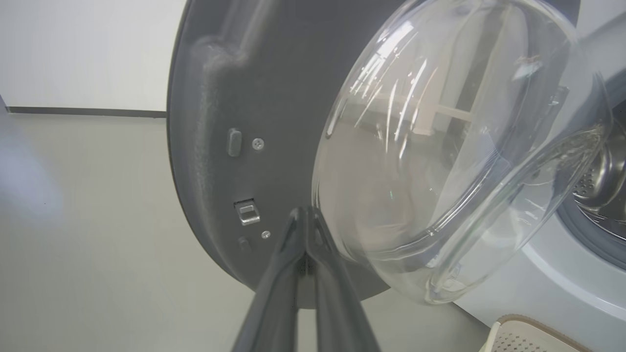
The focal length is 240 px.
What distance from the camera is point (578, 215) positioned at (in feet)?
1.176

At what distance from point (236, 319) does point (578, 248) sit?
612 mm

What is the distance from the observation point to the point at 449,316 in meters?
0.531

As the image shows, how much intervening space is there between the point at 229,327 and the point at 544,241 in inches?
23.20

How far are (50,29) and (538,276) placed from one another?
1.715 metres

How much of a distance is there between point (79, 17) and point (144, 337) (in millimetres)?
1177

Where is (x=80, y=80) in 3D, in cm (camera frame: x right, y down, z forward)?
(-102.1, -40.3, 101.1)

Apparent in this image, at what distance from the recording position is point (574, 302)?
1.291 ft

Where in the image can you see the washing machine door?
[391, 162]

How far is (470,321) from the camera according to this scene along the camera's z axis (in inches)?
20.63

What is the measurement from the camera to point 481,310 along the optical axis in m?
0.514

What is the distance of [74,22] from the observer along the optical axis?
0.885 m

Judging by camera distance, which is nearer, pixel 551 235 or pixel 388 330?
pixel 551 235

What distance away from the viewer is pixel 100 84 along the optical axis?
3.354 ft

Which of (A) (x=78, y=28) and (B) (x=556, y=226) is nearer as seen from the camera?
(B) (x=556, y=226)

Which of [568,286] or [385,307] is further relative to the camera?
[385,307]

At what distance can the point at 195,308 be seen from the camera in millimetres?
481

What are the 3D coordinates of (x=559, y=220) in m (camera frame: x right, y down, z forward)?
(0.403, 0.079, 0.379)
